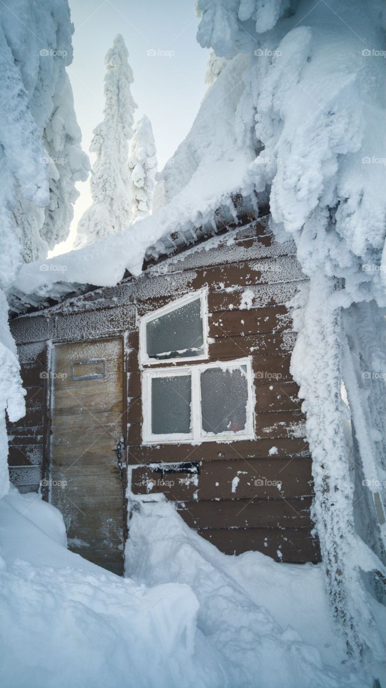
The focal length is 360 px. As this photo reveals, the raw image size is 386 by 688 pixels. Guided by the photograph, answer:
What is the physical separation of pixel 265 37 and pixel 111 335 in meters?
3.64

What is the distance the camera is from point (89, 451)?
14.5 ft

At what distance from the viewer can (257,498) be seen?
145 inches

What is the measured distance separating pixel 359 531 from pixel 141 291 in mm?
3578

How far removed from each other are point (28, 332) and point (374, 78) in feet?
15.7

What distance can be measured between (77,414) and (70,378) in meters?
0.47

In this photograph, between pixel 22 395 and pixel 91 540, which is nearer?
pixel 22 395

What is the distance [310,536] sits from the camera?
11.5ft

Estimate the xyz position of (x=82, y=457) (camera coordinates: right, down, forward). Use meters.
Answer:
(-1.34, 1.38, 4.43)

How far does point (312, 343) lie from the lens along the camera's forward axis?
3.61 metres

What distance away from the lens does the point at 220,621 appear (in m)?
2.72

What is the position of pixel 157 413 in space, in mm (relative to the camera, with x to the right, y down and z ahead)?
(-419, 809, 4227)

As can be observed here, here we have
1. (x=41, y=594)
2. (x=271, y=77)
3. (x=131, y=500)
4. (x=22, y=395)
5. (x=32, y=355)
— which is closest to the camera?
(x=41, y=594)

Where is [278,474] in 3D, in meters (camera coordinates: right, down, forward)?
(0.86, 1.32, 3.67)

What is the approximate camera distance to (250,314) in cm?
408

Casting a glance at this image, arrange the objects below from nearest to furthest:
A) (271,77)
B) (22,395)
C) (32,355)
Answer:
(22,395), (271,77), (32,355)

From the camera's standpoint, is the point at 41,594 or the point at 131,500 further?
the point at 131,500

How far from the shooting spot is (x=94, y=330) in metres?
4.67

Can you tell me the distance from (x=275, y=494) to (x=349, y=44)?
432 centimetres

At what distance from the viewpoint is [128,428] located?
13.9 ft

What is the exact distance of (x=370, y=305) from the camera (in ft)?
13.6

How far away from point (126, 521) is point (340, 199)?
3.85 m

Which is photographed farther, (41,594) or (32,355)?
(32,355)
